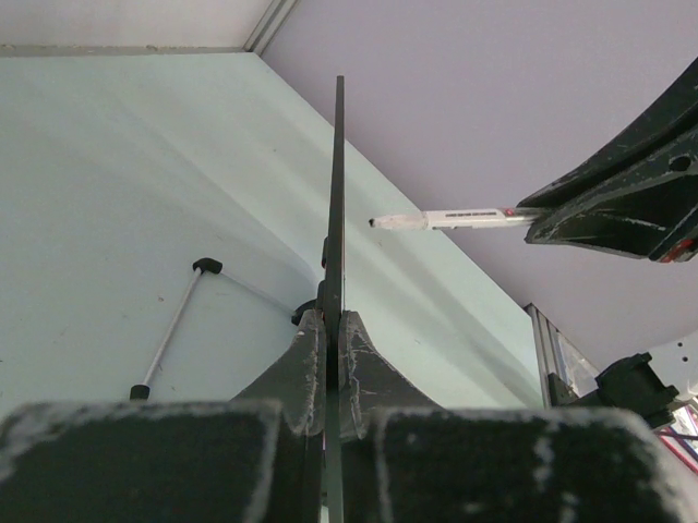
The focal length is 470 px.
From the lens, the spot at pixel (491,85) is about 79.4 cm away.
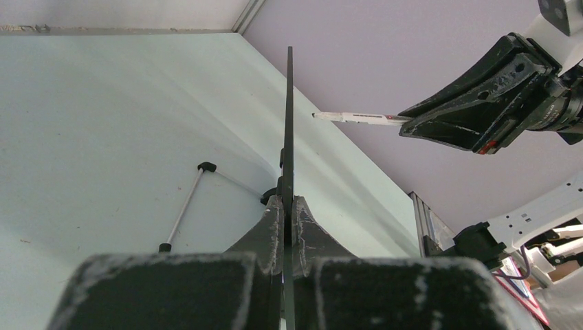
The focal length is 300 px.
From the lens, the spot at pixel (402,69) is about 79.3 cm away.
